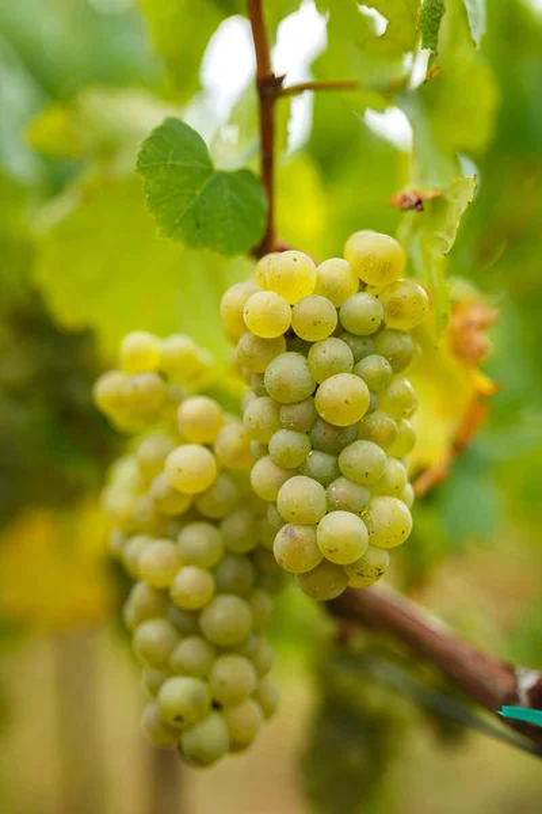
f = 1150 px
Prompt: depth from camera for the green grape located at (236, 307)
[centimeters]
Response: I'd estimate 27.2 centimeters.

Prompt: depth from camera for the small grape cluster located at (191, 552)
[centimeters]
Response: I'd estimate 29.9 centimeters.

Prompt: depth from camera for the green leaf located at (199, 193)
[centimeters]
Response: I'd estimate 28.2 centimeters.

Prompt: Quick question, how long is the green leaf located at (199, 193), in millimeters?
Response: 37 millimeters or so.

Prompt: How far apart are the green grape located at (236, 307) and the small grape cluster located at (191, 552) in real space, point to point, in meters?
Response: approx 0.068 meters

